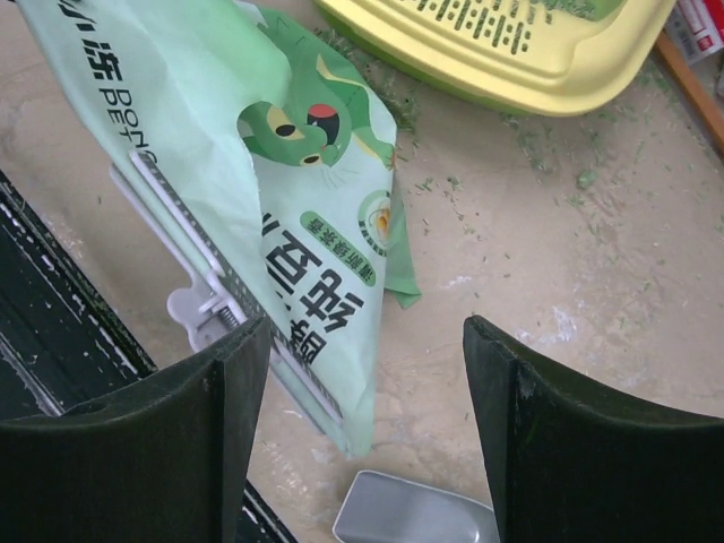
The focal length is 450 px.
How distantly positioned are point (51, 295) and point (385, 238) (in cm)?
26.9

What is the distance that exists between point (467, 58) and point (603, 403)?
0.266 meters

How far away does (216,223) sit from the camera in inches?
7.58

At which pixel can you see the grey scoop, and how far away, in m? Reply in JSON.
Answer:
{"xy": [413, 515], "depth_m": 0.361}

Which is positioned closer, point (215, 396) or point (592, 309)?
point (215, 396)

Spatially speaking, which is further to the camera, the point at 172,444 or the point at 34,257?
the point at 34,257

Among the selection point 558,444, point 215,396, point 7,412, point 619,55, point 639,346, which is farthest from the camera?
point 639,346

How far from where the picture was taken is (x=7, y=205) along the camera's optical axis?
33.9cm

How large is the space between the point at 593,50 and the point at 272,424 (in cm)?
35.0

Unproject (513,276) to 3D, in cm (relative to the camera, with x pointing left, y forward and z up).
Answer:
(-12.1, 37.6, 0.1)

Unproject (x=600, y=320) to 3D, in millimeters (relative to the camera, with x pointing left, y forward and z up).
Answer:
(-200, 382, -37)

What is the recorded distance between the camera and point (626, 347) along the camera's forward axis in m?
0.384

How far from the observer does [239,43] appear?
0.675 feet

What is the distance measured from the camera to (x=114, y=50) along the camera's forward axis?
184mm

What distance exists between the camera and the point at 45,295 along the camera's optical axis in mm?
338

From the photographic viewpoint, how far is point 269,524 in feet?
1.150

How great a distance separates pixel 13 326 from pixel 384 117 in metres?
0.317

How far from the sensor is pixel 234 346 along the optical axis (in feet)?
0.383
